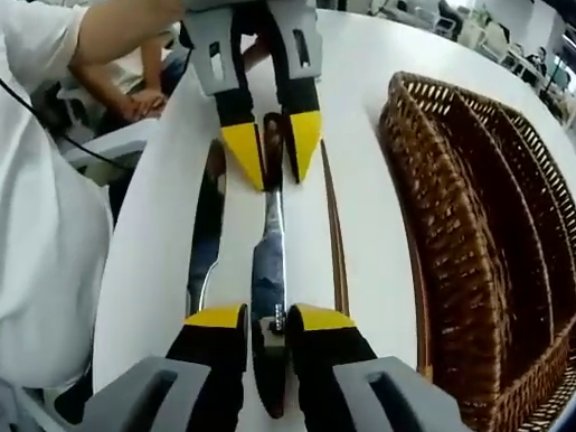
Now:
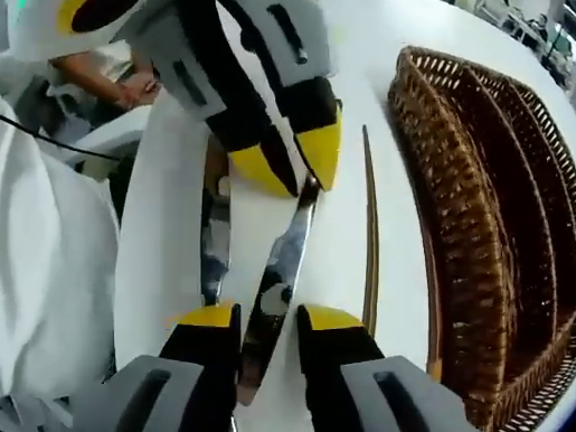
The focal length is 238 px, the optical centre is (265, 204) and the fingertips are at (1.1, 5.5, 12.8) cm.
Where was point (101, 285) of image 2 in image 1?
[86, 284]
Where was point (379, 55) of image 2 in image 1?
[375, 83]
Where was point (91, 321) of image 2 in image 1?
[72, 320]
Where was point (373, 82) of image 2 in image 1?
[367, 107]
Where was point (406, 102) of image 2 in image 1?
[396, 122]
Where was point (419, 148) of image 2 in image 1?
[407, 163]
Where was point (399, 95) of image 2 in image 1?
[390, 117]
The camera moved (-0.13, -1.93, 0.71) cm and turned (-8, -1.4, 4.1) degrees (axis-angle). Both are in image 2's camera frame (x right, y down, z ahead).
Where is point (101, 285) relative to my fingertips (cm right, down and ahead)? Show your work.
Same point in image 1: (86, 284)
Lens distortion: too large to triangulate
Depth by eye ≈ 21.6 cm
Right of the camera ≈ -19.1 cm
Down from the camera ≈ 9.5 cm
Offset = (right, down, depth) − fingertips = (-19.1, 9.5, 21.6) − (1.1, 5.5, 12.8) = (-20.2, 4.0, 8.8) cm
Would the fingertips close on that exact spot? no
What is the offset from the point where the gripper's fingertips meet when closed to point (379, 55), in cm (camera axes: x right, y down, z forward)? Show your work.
Same point in image 1: (375, 83)
Lens distortion: too large to triangulate
Depth by eye ≈ 20.4 cm
Right of the camera ≈ 12.7 cm
Down from the camera ≈ -16.6 cm
Offset = (right, down, depth) − fingertips = (12.7, -16.6, 20.4) − (1.1, 5.5, 12.8) = (11.6, -22.1, 7.6) cm
Would the fingertips close on that exact spot? no
